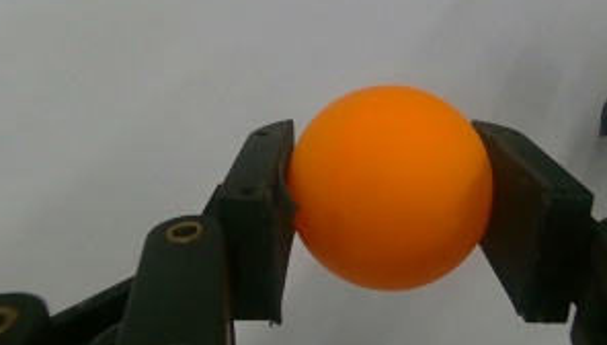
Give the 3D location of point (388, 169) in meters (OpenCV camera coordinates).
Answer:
(0.016, -0.001, 0.083)

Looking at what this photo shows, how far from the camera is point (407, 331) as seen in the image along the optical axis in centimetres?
17.5

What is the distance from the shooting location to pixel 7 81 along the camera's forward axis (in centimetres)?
18.4

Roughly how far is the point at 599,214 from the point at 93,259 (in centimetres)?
22.4

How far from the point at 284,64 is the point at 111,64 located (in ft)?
0.24

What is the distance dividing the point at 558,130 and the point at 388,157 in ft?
0.60

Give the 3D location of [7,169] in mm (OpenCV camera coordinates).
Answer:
(-109, -1, 172)

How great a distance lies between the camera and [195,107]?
0.19 metres

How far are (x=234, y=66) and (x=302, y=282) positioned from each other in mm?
99

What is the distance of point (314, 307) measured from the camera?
0.566 ft

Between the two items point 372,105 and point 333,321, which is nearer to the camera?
point 372,105

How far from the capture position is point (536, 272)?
77 millimetres

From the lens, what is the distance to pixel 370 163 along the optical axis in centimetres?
8.4

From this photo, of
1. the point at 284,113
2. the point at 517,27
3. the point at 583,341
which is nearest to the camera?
the point at 583,341

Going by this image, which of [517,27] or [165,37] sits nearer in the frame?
[165,37]

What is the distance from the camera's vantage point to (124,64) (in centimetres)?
19.4

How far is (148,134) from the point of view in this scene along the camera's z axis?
7.31 inches

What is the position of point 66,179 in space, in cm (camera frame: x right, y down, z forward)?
(-8.9, 0.2, 17.4)

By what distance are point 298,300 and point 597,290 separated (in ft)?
0.39

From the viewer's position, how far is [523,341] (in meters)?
0.18

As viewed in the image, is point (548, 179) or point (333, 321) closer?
point (548, 179)

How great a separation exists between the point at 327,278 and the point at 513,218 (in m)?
0.10

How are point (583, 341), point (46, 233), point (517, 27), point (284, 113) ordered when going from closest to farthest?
1. point (583, 341)
2. point (46, 233)
3. point (284, 113)
4. point (517, 27)
